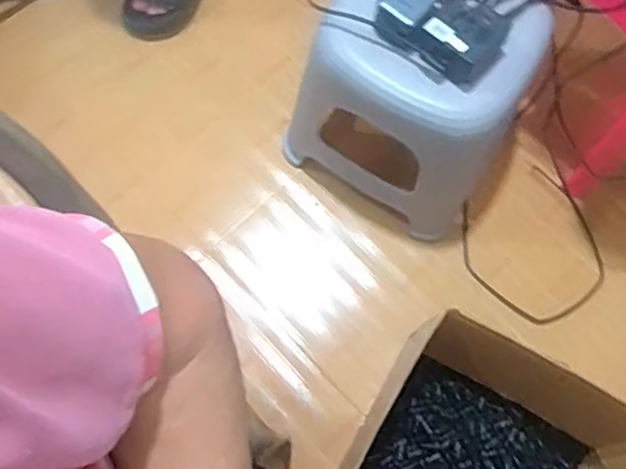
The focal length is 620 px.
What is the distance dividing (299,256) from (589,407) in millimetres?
475

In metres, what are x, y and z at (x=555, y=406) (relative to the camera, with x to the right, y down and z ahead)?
(0.295, 0.209, 0.760)

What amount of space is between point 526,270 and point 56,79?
2.810ft

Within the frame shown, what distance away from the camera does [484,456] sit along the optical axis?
81.4 centimetres

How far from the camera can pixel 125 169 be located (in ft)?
3.433

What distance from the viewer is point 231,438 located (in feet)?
1.216

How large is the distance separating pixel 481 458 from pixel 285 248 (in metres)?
0.423

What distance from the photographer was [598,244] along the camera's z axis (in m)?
0.989

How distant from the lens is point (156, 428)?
34.6 centimetres

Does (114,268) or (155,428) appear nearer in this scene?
(114,268)

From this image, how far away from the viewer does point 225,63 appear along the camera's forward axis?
43.49 inches

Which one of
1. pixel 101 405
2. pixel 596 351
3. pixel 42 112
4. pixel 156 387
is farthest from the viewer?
pixel 42 112

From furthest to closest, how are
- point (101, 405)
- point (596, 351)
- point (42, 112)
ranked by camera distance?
point (42, 112) > point (596, 351) > point (101, 405)

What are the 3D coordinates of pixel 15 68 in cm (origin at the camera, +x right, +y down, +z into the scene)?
(-51.5, -28.8, 106.6)

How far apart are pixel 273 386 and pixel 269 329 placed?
4.40 inches

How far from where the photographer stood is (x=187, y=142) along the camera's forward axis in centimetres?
106.5

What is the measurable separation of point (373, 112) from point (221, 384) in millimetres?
509

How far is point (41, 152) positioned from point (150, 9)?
735 millimetres

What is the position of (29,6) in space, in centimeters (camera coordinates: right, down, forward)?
(-50.0, -40.3, 108.4)

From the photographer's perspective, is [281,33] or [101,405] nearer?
[101,405]

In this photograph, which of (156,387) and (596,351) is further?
(596,351)

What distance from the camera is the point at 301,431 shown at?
91.7 centimetres

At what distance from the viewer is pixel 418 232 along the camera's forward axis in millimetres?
980
